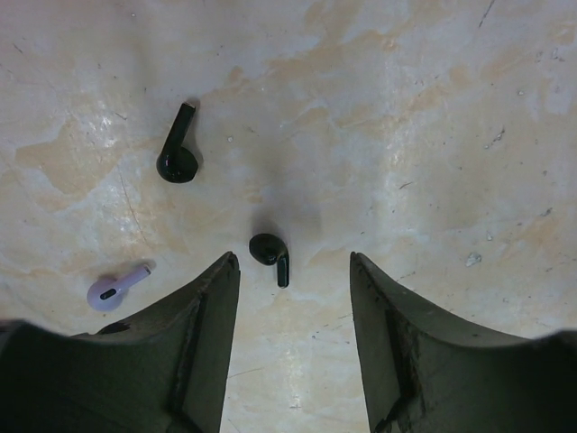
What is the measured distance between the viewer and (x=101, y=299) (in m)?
0.163

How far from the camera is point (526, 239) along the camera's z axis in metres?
0.186

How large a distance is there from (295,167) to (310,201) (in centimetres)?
1.8

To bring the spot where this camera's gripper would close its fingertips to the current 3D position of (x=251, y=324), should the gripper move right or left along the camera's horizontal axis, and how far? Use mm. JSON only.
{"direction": "left", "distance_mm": 24}

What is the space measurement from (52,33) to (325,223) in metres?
0.134

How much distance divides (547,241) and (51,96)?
0.807ft

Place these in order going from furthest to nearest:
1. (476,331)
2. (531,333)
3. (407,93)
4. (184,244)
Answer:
1. (531,333)
2. (184,244)
3. (407,93)
4. (476,331)

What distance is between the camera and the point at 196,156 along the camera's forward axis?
0.153 m

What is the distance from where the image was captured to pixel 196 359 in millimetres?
86

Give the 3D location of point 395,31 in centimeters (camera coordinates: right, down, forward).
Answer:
(4.1, -7.4, 13.9)

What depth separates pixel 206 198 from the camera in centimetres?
16.2

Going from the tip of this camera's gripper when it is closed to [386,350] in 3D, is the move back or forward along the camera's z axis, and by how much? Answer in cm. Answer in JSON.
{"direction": "back", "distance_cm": 6.2}

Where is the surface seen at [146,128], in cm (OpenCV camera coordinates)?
(-6.1, -3.7, 14.7)

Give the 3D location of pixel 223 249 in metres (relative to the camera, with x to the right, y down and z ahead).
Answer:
(-0.034, 0.016, 0.173)

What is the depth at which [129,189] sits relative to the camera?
0.157m

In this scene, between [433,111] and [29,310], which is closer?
[433,111]

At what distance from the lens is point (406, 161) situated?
162 millimetres

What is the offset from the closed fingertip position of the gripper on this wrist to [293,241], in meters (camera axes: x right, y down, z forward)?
(-0.001, -0.007, 0.025)

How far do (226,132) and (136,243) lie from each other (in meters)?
0.069

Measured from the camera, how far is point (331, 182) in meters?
0.164

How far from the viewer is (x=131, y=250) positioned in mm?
169

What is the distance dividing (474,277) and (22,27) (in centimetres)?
23.4

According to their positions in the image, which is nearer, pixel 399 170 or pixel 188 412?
pixel 188 412

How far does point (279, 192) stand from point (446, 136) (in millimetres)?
80

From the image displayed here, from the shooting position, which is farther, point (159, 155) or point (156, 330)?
point (159, 155)

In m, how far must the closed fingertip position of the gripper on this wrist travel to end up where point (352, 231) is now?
0.040

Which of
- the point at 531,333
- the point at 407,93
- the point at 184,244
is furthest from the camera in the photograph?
the point at 531,333
